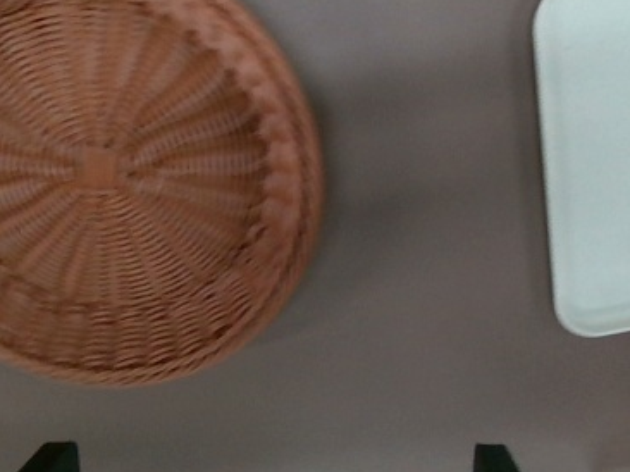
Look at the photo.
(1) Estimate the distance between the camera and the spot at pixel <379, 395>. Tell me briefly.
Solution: It's about 21.2 inches away.
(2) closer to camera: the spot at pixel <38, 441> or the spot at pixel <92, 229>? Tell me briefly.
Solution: The spot at pixel <92, 229> is nearer.
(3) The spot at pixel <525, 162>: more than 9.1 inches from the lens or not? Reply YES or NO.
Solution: YES
